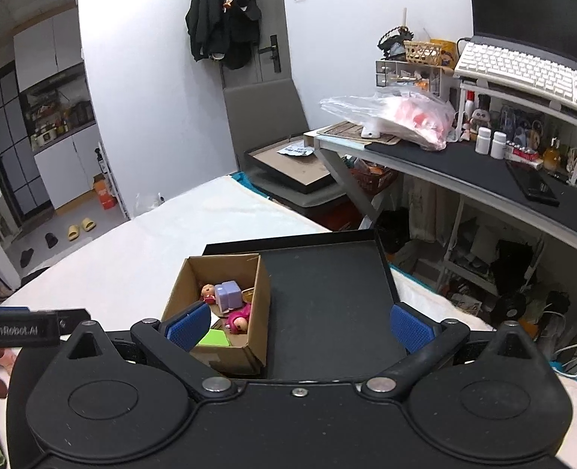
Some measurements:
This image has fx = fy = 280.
The distance from the camera to the spot at (323, 257) comes out to 60.6 cm.
The spot at (341, 2) appears at a camera distance of 78.0 cm.
The actual distance between the spot at (284, 38) and the spot at (138, 214) is close to 131.5 cm.
The spot at (138, 214) sits deeper in the scene than the spot at (284, 38), by 48.8 cm.
